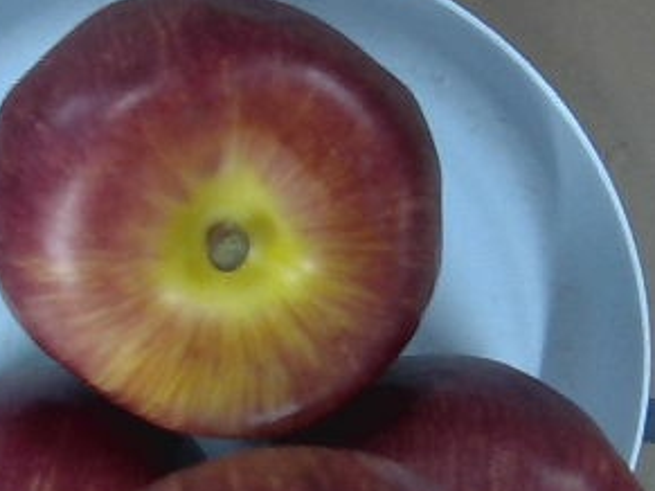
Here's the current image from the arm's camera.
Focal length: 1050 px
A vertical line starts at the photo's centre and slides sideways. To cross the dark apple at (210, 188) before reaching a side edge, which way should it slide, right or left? left
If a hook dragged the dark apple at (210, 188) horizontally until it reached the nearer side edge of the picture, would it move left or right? left
